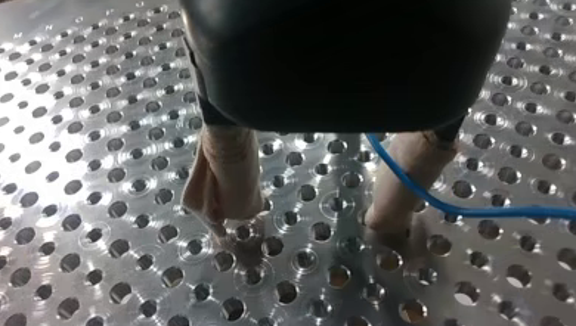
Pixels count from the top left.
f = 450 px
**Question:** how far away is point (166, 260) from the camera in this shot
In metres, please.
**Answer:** 0.177 m

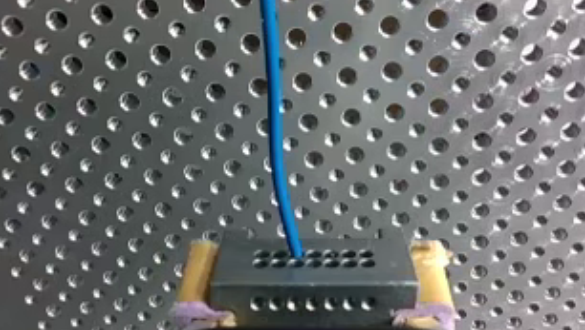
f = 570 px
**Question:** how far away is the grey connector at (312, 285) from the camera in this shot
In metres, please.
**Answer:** 0.113 m

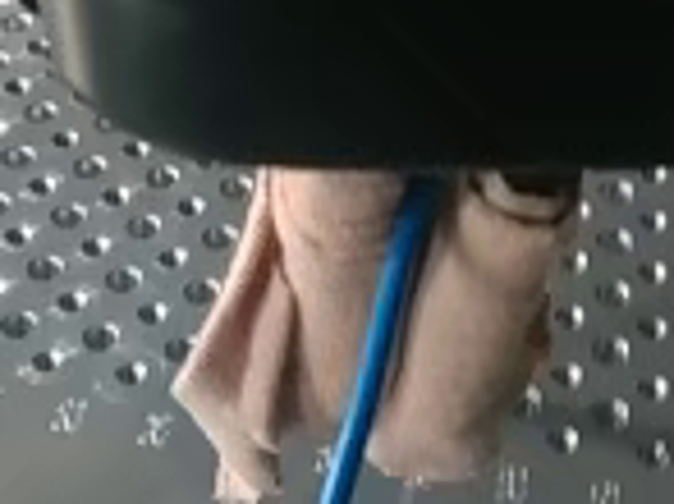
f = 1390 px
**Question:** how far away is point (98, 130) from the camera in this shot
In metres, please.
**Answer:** 0.388 m

